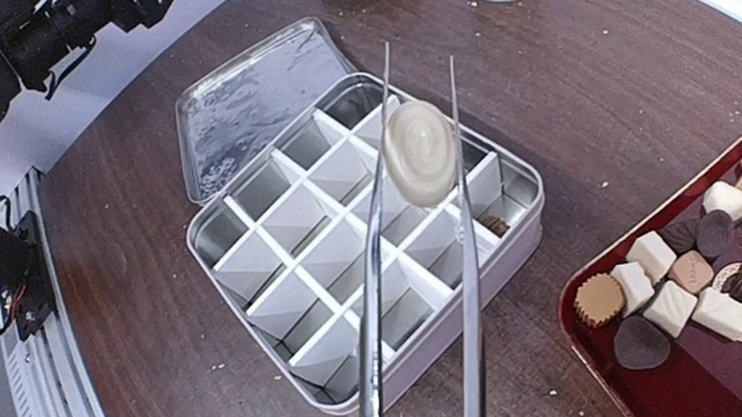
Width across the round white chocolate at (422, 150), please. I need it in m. 0.023 metres
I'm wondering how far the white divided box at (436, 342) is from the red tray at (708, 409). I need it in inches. 6.9 inches
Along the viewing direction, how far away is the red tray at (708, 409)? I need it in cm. 22.5 centimetres
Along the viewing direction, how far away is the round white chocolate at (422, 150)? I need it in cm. 14.1 centimetres
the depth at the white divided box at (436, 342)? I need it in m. 0.255 metres
